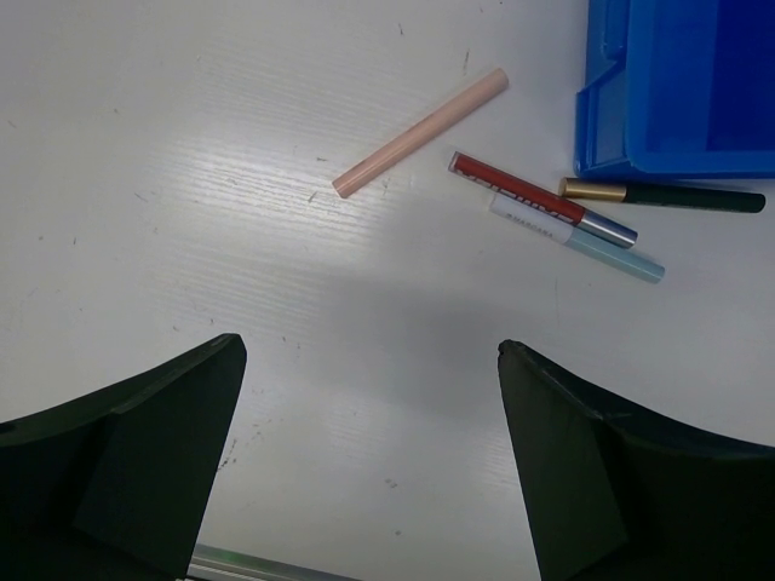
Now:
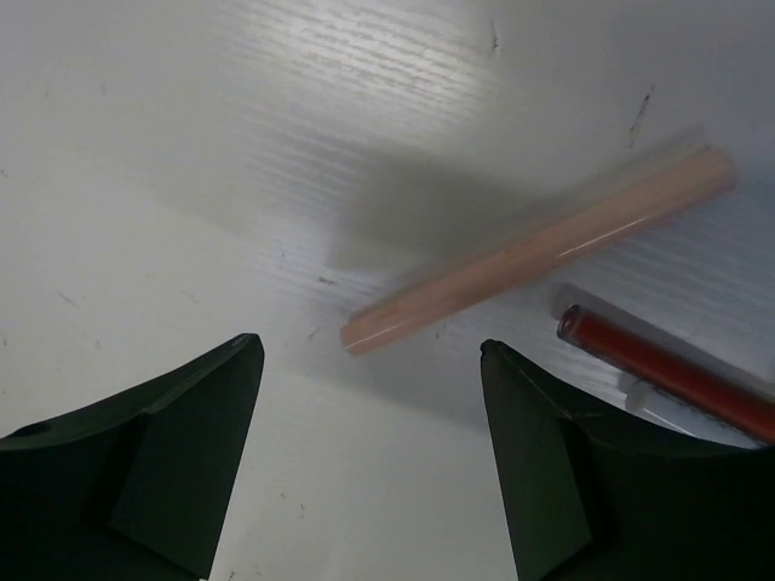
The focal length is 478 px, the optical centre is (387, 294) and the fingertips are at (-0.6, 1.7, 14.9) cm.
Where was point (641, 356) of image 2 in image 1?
[490, 173]
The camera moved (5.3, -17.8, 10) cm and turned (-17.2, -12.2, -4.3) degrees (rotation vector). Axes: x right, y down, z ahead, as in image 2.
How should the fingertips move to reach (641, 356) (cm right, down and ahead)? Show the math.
In image 1: (490, 173)
Lens distortion: small
Without the rotation = (490, 173) rotated by (17.2, 12.2, 4.3) degrees = (645, -2)
Shift in y = -2 − 356 = -358 px
Pixels from centre = -2 − 294 = -296 px
Depth = (focal length × move down − pixels from centre × move ahead) ÷ shift = (478 × (-17.8) − (-296) × 10) ÷ (-358) = (-8508.4 − (-2960)) ÷ (-358) = -5548.4 ÷ (-358) = 15.5 cm
Right of the camera = (x − centre x) × depth ÷ focal length = (641 − 387) × 15.5 ÷ 478 = 8.2 cm
Down from the camera = (y − centre y) × depth ÷ focal length = (356 − 294) × 15.5 ÷ 478 = 2.0 cm
Offset = (right, down, depth) − fingertips = (8.2, 2.0, 15.5) − (-0.6, 1.7, 14.9) = (8.8, 0.3, 0.6) cm
If I closed now, would that point be between the fingertips? no
